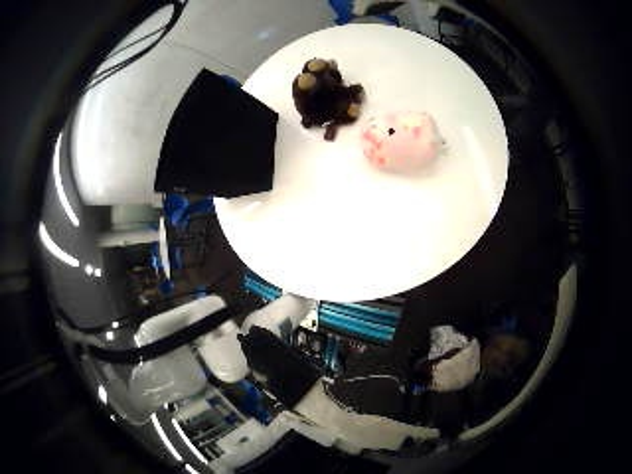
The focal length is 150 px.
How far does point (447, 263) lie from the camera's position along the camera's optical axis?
0.221 metres

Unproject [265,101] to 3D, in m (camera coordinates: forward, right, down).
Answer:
(0.422, -0.183, -0.498)

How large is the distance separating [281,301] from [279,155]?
1.362 feet

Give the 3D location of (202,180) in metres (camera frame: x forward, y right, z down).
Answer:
(0.251, -0.232, -0.110)

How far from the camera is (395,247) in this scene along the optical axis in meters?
0.272

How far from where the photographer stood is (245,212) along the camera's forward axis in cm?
48.4

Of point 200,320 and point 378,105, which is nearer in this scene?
point 200,320

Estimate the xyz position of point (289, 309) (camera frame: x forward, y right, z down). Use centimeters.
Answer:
(35.1, -6.4, 19.3)

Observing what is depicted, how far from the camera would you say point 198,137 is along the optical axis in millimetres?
209

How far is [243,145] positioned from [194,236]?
2836 mm

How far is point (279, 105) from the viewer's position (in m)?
0.394

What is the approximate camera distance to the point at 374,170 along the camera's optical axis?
0.283 metres

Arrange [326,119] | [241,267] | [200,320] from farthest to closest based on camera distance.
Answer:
[241,267], [326,119], [200,320]

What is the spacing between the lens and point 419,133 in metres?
0.163

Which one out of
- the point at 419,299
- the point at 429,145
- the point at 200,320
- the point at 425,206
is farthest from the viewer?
the point at 419,299

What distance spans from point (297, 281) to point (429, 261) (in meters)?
0.319

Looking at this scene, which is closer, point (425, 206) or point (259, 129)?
point (425, 206)

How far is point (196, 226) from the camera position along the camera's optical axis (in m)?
2.294

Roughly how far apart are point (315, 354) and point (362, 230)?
73.7 cm

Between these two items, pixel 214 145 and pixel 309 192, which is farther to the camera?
pixel 309 192

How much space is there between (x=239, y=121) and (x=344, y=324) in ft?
2.055

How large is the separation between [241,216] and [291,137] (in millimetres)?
311

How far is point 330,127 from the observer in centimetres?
30.3
